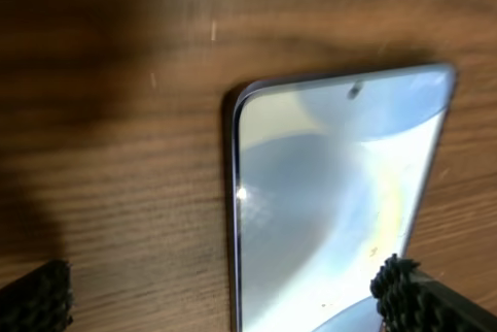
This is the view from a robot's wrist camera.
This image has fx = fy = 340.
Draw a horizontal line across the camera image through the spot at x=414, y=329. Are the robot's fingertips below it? No.
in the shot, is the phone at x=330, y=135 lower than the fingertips No.
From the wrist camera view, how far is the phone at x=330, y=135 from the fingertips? 5.8 cm.
